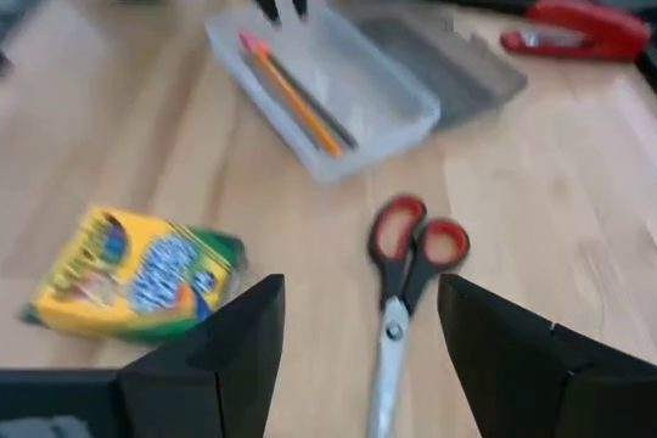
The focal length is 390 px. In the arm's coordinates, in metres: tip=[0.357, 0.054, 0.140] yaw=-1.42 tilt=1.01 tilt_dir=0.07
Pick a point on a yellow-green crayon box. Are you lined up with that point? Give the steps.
Yellow-green crayon box: at (141, 279)
Going straight down, the gripper lands at: (309, 405)
Gap right in the image ≈ -0.102 m
Gap up in the image ≈ 0.059 m
Image right, in the arm's axes = (cos(yaw), sin(yaw)) = (cos(-1.42), sin(-1.42)) = (0.150, -0.989)
Image up, in the arm's axes = (-sin(yaw), cos(yaw)) = (0.989, 0.150)
Move = gap right × image right + gap up × image up = -0.102 × (0.150, -0.989) + 0.059 × (0.989, 0.150) = (0.043, 0.110) m
New position = tip + move = (0.357, 0.054) + (0.043, 0.110) = (0.400, 0.164) m
Length of the move = √(0.043² + 0.110²) = 0.118 m
Lined up (within 0.02 m)? 0.118 ≥ 0.02, so no
